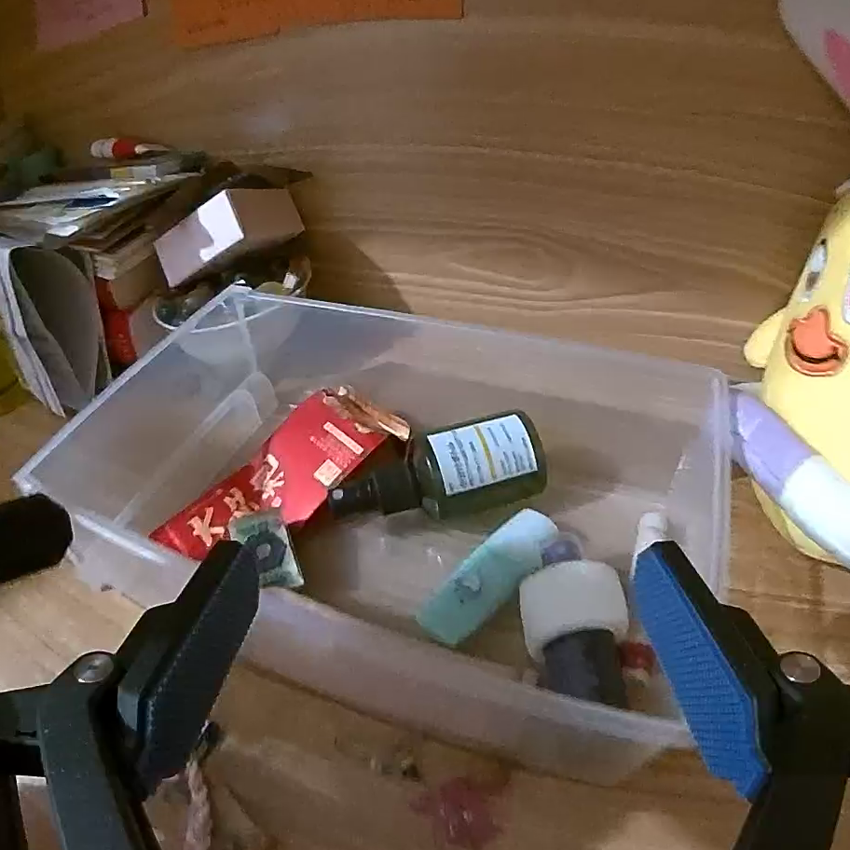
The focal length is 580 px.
If the dark green bottle at pixel (471, 467) is dragged toward the red packet at pixel (321, 442), which side of the dark green bottle at pixel (471, 467) leads, right or left?
Options: left | right
left
From the camera's view, to catch the red packet at pixel (321, 442) before it topples sideways into the dark green bottle at pixel (471, 467), put the support on its left or right side?
Options: right | left
right
